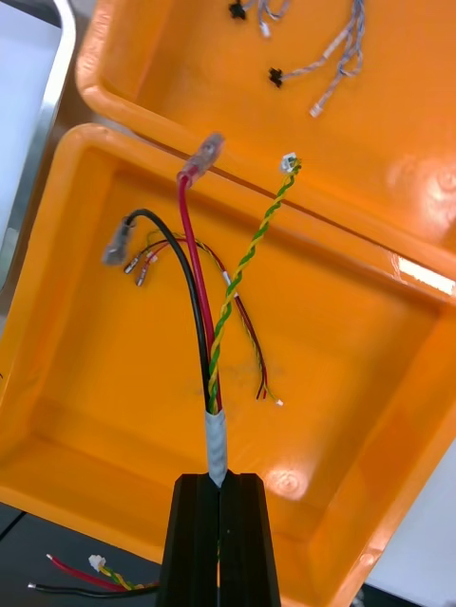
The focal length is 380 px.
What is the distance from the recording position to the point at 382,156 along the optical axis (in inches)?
11.64

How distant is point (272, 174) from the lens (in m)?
0.243

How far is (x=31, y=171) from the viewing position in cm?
28.9

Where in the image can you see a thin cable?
(242, 318)

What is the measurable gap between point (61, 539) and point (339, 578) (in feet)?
0.898

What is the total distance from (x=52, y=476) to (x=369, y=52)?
0.432 metres

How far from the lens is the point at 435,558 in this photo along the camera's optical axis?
37.8 centimetres

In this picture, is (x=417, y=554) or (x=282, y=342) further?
(x=417, y=554)

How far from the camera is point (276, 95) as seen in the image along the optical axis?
28.8cm

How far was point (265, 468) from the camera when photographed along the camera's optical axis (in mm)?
357

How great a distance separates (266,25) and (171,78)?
0.263 feet

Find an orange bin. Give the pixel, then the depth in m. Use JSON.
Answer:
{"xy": [85, 398], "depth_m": 0.349}

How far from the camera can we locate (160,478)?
0.364 metres

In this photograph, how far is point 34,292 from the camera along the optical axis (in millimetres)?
263

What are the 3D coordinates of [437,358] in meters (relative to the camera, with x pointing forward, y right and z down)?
(0.306, 0.179, 0.045)

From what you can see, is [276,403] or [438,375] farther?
[276,403]

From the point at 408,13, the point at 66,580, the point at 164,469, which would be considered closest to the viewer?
the point at 408,13

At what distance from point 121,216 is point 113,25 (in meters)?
0.131

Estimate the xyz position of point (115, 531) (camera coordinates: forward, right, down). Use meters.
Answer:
(0.307, -0.087, 0.189)
